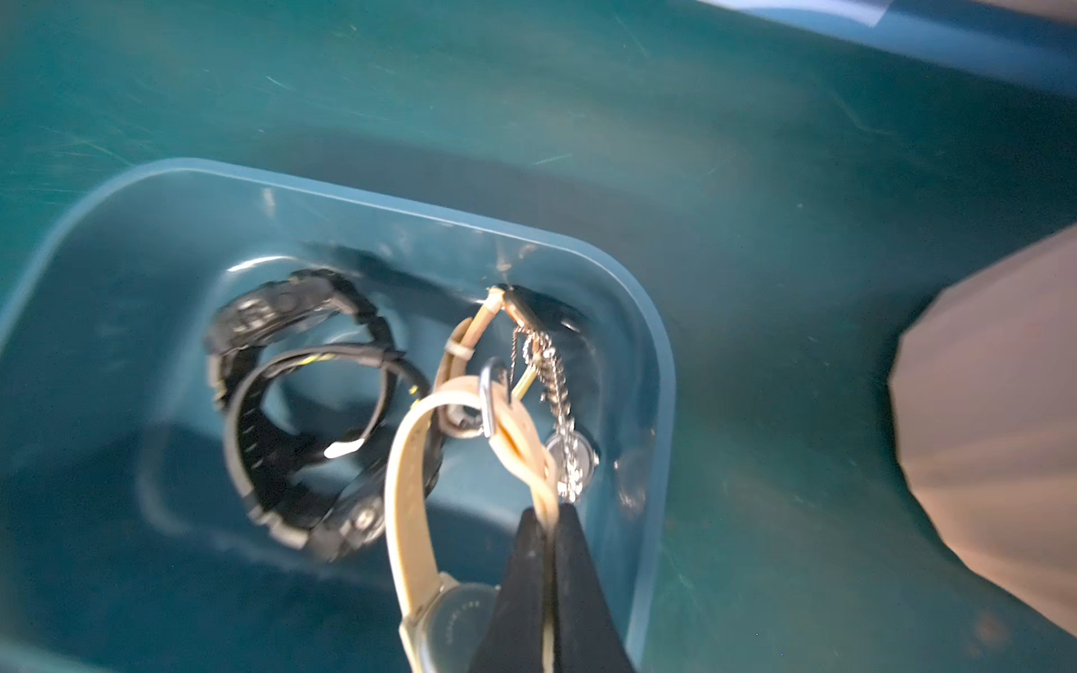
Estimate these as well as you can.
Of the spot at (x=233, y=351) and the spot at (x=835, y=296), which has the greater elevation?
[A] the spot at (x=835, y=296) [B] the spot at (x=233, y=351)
B
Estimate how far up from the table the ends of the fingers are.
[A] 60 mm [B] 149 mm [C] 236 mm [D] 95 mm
D
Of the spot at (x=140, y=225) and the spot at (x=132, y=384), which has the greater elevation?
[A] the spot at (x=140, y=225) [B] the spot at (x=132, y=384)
A
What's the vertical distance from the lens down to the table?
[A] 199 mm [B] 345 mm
A
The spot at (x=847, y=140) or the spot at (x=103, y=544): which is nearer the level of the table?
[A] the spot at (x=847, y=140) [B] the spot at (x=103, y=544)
A
